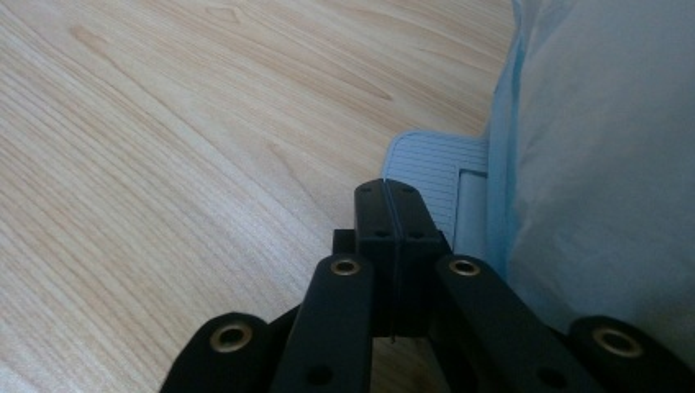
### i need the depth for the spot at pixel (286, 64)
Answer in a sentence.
Along the camera's viewing axis, the spot at pixel (286, 64) is 6.8 in out.

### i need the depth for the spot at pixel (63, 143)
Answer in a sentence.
Along the camera's viewing axis, the spot at pixel (63, 143) is 5.1 in out.

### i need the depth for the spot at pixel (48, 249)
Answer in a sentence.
Along the camera's viewing axis, the spot at pixel (48, 249) is 4.3 in out.

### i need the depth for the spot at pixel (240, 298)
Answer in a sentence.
Along the camera's viewing axis, the spot at pixel (240, 298) is 4.3 in out.

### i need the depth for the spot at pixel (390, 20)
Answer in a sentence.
Along the camera's viewing axis, the spot at pixel (390, 20) is 8.1 in out.

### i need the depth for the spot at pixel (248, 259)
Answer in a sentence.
Along the camera's viewing axis, the spot at pixel (248, 259) is 4.6 in out.

